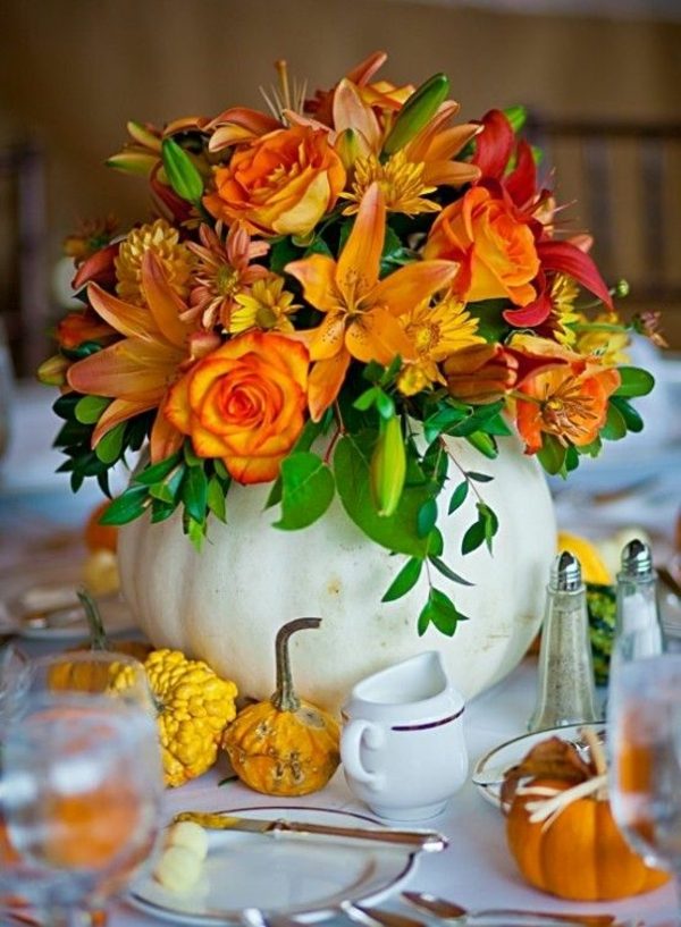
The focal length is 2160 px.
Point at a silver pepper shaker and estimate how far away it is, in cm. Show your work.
Location: (564, 652)
Edges: (562, 725), (566, 553)
Size in pixels = √((566 − 562)² + (725 − 553)²) = 172 px
Actual size ≈ 11.4 cm
Distance = focal length × actual size ÷ size in pixels = 2160 × 11.4 ÷ 172 = 143.2 cm
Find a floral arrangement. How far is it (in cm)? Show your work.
Location: (339, 321)
Edges: (58, 326), (653, 321)
Size in pixels = √((653 − 58)² + (326 − 321)²) = 595 px
Actual size ≈ 37.6 cm
Distance = focal length × actual size ÷ size in pixels = 2160 × 37.6 ÷ 595 = 136.5 cm
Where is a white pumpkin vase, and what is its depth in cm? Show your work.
Location: (344, 588)
Edges: (133, 605), (548, 567)
Size in pixels = √((548 − 133)² + (605 − 567)²) = 417 px
Actual size ≈ 27.5 cm
Distance = focal length × actual size ÷ size in pixels = 2160 × 27.5 ÷ 417 = 142.4 cm
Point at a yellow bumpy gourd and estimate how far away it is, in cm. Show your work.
Location: (188, 713)
Edges: (178, 650), (194, 777)
Size in pixels = √((194 − 178)² + (777 − 650)²) = 128 px
Actual size ≈ 8.2 cm
Distance = focal length × actual size ÷ size in pixels = 2160 × 8.2 ÷ 128 = 138.4 cm
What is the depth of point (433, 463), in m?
1.368
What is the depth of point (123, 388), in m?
1.397
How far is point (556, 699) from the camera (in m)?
1.436
